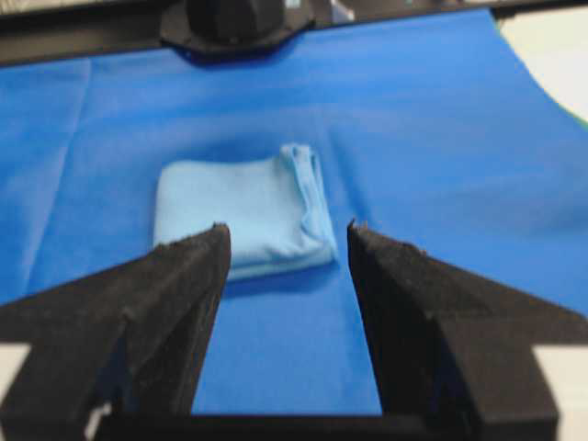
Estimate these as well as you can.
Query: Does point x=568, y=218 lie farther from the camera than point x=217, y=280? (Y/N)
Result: Y
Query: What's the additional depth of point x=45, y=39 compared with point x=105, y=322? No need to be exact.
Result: 755 mm
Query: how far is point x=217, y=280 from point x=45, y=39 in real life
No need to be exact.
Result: 818 mm
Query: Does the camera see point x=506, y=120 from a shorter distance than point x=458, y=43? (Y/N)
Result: Y
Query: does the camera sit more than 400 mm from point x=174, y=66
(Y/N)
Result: Y
